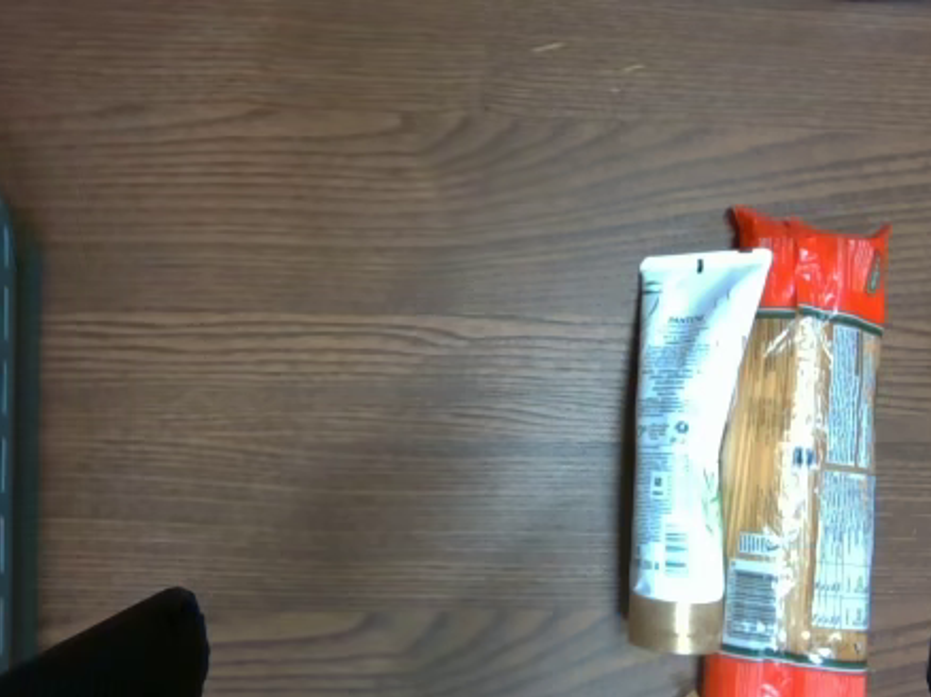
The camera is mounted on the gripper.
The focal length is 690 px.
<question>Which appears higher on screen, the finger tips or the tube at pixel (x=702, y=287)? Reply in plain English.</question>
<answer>In the photo, the tube at pixel (x=702, y=287) appears higher than the finger tips.</answer>
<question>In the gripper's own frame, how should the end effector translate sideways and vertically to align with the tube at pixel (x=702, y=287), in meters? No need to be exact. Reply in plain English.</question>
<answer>To line the gripper up with the tube at pixel (x=702, y=287) in its own frame, it should move 0.08 m right and 0.05 m down.</answer>
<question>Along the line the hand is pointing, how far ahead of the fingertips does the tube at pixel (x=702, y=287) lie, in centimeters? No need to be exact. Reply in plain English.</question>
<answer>The approach depth from the fingertips to the tube at pixel (x=702, y=287) is about 29 cm.</answer>
